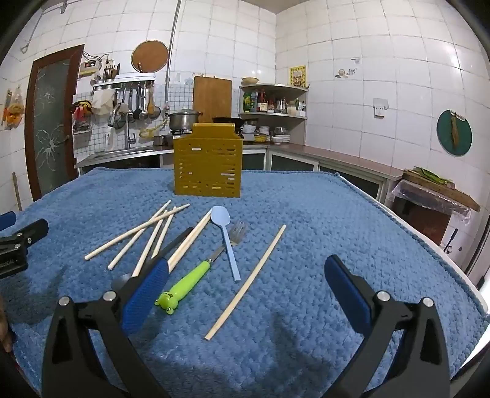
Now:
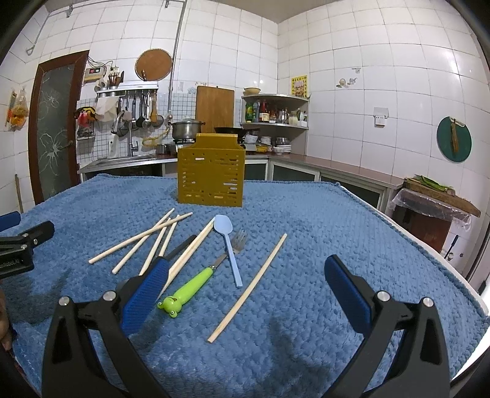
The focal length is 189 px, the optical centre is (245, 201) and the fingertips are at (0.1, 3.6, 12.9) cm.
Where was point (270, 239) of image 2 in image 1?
[268, 231]
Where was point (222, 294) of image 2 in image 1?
[219, 289]
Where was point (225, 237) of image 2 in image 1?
[223, 228]
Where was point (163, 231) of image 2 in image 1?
[159, 224]
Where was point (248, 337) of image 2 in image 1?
[247, 334]
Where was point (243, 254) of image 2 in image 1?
[242, 247]
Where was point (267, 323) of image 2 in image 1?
[266, 319]
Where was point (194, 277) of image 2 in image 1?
[191, 271]
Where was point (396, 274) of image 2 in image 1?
[397, 268]
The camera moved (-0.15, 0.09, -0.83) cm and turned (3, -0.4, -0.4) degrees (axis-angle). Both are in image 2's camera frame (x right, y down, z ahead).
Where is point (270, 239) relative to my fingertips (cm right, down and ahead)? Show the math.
In image 1: (268, 231)
Lens distortion: small
With the camera's turn undone = (268, 231) rotated by (-3, 0.4, 0.4) degrees = (269, 241)
Disparity in y = 241 - 239 = 2 px, too small to triangulate
Depth by eye ≈ 30.4 cm
Right of the camera ≈ 4.0 cm
Down from the camera ≈ 6.3 cm
Offset = (right, down, depth) - fingertips = (4.0, 6.3, 30.4) - (0.1, 3.6, 12.9) = (3.9, 2.7, 17.5) cm
Between the fingers? no
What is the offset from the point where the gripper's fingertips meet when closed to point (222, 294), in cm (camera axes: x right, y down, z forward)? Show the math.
In image 1: (219, 289)
Lens distortion: small
With the camera's turn undone = (219, 289) rotated by (-3, 0.4, 0.4) degrees = (219, 301)
Disparity in y = 301 - 294 = 7 px, too small to triangulate
Depth by eye ≈ 18.6 cm
Right of the camera ≈ -2.5 cm
Down from the camera ≈ 10.2 cm
Offset = (right, down, depth) - fingertips = (-2.5, 10.2, 18.6) - (0.1, 3.6, 12.9) = (-2.6, 6.6, 5.7) cm
Between the fingers? no
